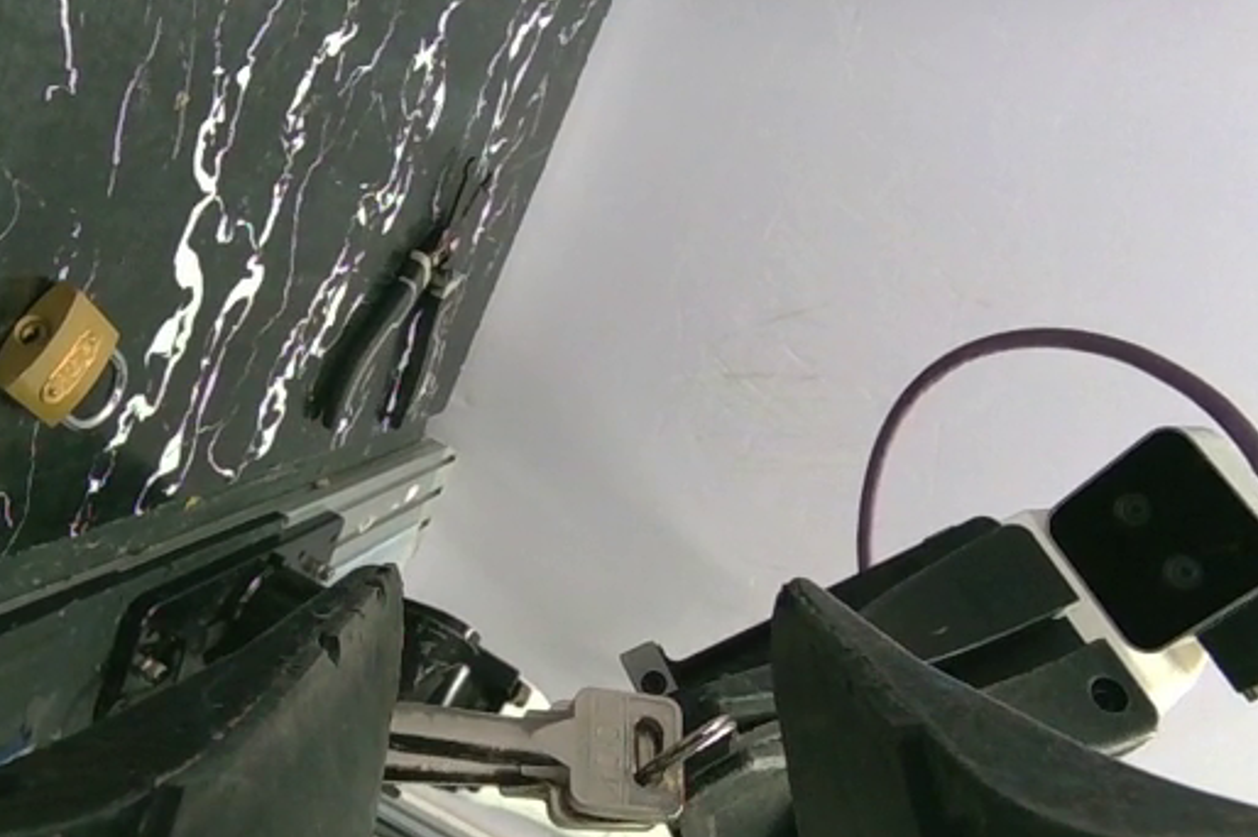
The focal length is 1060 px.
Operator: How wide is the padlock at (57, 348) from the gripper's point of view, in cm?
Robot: Approx. 2.9 cm
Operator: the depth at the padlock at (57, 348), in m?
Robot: Approx. 0.310 m
